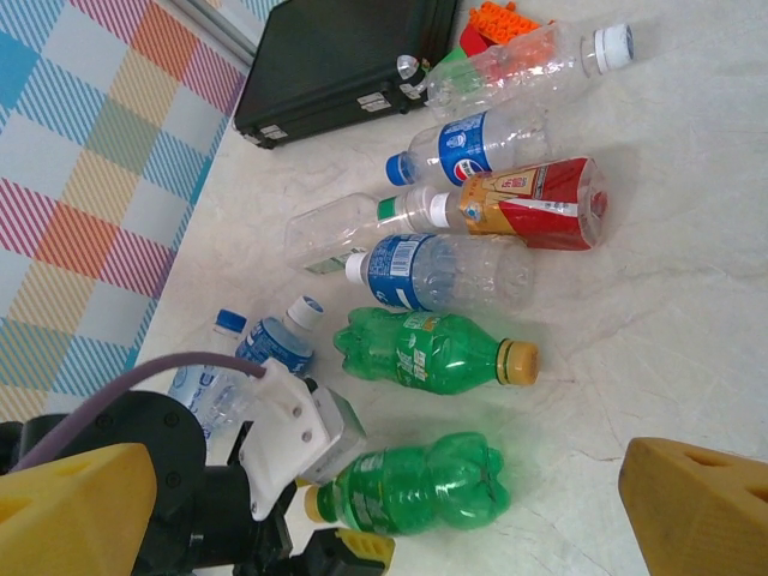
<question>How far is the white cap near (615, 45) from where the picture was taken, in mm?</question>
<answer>342 millimetres</answer>
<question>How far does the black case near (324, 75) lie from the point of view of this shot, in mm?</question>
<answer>523 millimetres</answer>
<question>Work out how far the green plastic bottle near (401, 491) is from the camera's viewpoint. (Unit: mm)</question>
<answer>315 millimetres</answer>
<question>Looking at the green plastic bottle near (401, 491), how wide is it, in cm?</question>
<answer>5.4 centimetres</answer>
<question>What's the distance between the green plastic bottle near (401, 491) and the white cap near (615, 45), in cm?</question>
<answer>35.3 centimetres</answer>
